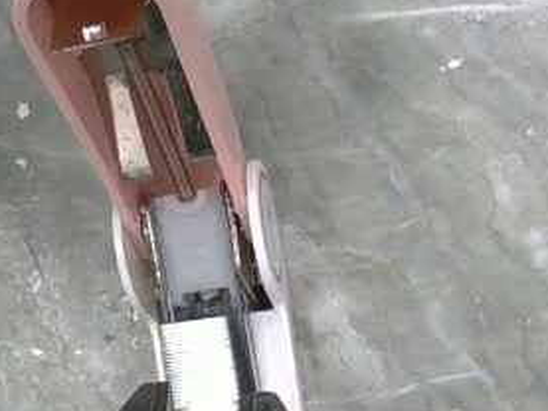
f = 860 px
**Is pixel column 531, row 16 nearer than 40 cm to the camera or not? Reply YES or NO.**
YES

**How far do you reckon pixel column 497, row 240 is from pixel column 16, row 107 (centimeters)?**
Just about 10.4 cm.

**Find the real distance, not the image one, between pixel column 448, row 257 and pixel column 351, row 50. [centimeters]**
approx 4.6 cm

